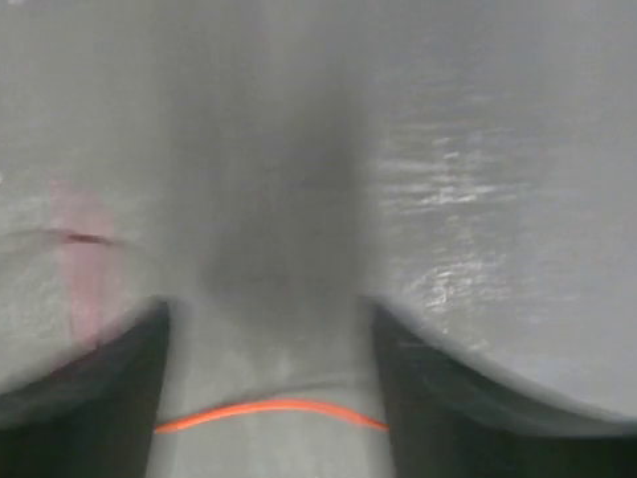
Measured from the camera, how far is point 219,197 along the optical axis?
0.154 metres

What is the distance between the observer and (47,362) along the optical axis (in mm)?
167

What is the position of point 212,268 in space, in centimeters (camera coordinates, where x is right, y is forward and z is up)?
(-3.3, 16.0, -0.9)

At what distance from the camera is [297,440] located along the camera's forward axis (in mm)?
177

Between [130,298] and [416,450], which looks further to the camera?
[130,298]

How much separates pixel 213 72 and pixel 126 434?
9.9cm

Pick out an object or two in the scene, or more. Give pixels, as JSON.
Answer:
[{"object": "orange strand", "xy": [270, 405]}]

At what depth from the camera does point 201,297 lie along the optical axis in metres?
0.162

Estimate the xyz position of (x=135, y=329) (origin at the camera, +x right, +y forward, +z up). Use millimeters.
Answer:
(-40, 111, -20)

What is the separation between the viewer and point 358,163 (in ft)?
0.500

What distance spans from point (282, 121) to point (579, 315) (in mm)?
110

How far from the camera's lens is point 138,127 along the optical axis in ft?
0.485

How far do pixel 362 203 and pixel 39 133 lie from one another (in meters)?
0.098

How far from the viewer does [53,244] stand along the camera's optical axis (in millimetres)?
156

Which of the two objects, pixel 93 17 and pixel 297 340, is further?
pixel 297 340

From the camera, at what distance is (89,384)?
82 mm

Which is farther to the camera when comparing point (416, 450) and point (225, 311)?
point (225, 311)

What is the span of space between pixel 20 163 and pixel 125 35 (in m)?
0.050
